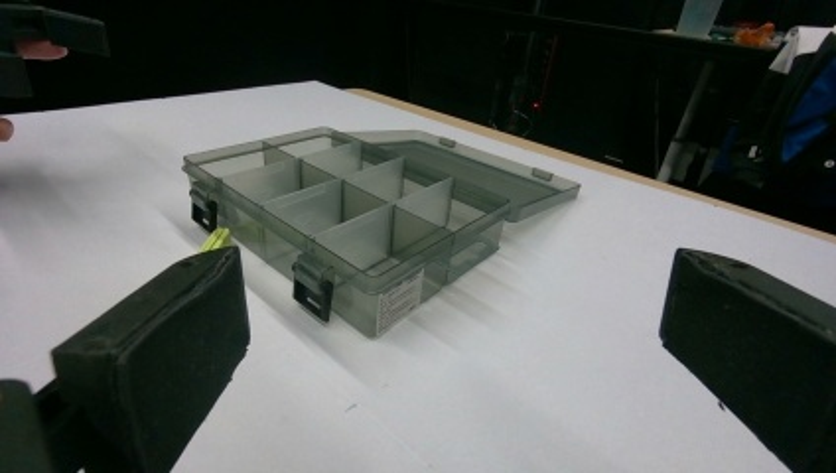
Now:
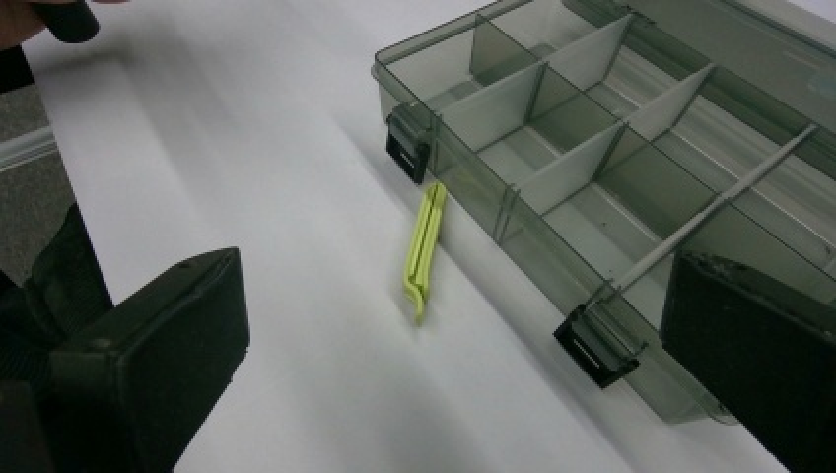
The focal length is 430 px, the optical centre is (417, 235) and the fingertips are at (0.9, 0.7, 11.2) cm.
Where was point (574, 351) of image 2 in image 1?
[306, 304]
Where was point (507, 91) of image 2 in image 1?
[276, 172]
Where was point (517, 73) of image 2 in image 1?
[280, 163]
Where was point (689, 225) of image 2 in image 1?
[367, 214]
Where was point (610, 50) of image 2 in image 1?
[354, 161]
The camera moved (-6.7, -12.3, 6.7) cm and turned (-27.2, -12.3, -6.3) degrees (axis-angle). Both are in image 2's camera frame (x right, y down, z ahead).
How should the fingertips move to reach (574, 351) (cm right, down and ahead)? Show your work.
Match in image 1: (306, 304)
Lens distortion: small
With the camera's turn undone = (306, 304) rotated by (27.2, 12.3, 6.3) degrees = (404, 87)
Parallax in y = 87 - 351 = -264 px
Pixels from centre = 87 - 235 = -148 px
Depth = (focal length * move down - pixels from centre * move ahead) / parallax = (430 * (-12.3) - (-148) * 6.7) / (-264) = (-5289 - (-991.6)) / (-264) = -4297.4 / (-264) = 16.3 cm
Right of the camera = (x - centre x) * depth / focal length = (574 - 417) * 16.3 / 430 = 6.0 cm
Down from the camera = (y - centre y) * depth / focal length = (351 - 235) * 16.3 / 430 = 4.4 cm
Offset = (right, down, depth) - fingertips = (6.0, 4.4, 16.3) - (0.9, 0.7, 11.2) = (5.1, 3.7, 5.1) cm
Between the fingers? no
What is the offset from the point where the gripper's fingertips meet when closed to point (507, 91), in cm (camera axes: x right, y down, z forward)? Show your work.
Match in image 1: (276, 172)
Lens distortion: small
With the camera's turn undone = (276, 172) rotated by (27.2, 12.3, 6.3) degrees = (377, -76)
Parallax in y = -76 - 91 = -167 px
Pixels from centre = -76 - 235 = -311 px
Depth = (focal length * move down - pixels from centre * move ahead) / parallax = (430 * (-12.3) - (-311) * 6.7) / (-167) = (-5289 - (-2083.7)) / (-167) = -3205.3 / (-167) = 19.2 cm
Right of the camera = (x - centre x) * depth / focal length = (507 - 417) * 19.2 / 430 = 4.0 cm
Down from the camera = (y - centre y) * depth / focal length = (91 - 235) * 19.2 / 430 = -6.4 cm
Offset = (right, down, depth) - fingertips = (4.0, -6.4, 19.2) - (0.9, 0.7, 11.2) = (3.1, -7.1, 8.0) cm
Between the fingers? no
